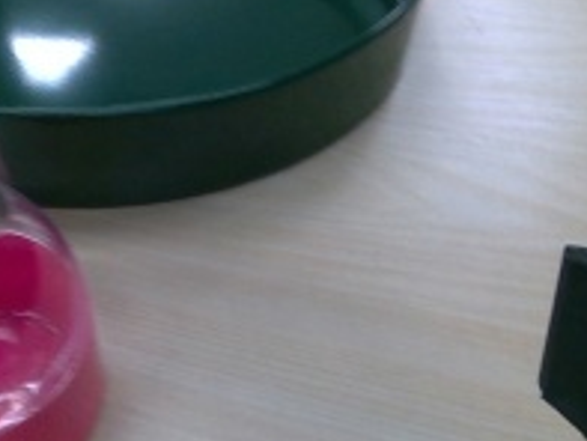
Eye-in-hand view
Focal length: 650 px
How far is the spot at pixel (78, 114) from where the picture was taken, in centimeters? around 19.7 centimeters
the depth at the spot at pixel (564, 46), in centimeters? around 33.4 centimeters
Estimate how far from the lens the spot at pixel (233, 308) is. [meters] around 0.208 meters
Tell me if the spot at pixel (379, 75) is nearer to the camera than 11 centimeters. no
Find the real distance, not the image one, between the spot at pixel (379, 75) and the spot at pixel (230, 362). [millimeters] around 133 millimeters
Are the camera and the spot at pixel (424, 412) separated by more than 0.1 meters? yes
